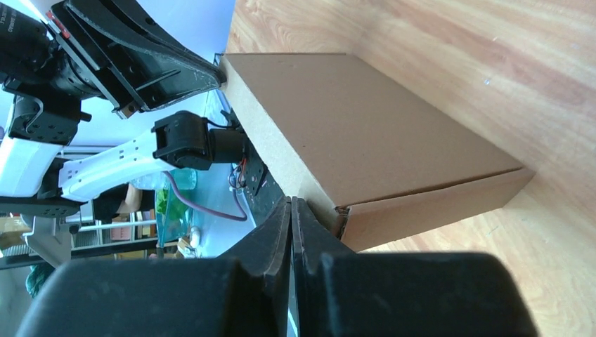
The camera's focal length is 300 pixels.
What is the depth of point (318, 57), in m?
0.29
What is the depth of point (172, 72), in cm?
25.4
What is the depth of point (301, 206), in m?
0.13
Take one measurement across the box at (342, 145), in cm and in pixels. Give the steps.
Physical size ≈ 20.5 cm
Edge pixels: (221, 67), (459, 220)
Size in the image = √((459 - 221)² + (220 - 67)²) = 283 px
